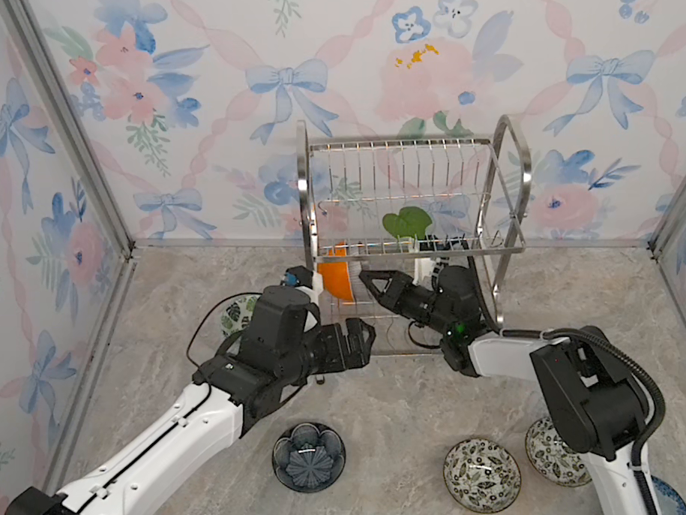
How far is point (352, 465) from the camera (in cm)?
91.9
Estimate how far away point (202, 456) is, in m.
0.536
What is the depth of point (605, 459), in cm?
62.8
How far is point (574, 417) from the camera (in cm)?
62.1
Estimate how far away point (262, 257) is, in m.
1.209
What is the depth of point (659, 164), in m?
1.115
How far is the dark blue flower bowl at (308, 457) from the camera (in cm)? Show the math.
Edge pixels: (272, 457), (345, 457)
True size: about 11.4 cm
Size in the image = 345 - 272 = 73 px
Focal length: about 560 px
Depth = focal length * true size / size in the image = 560 * 11.4 / 73 = 87.5 cm
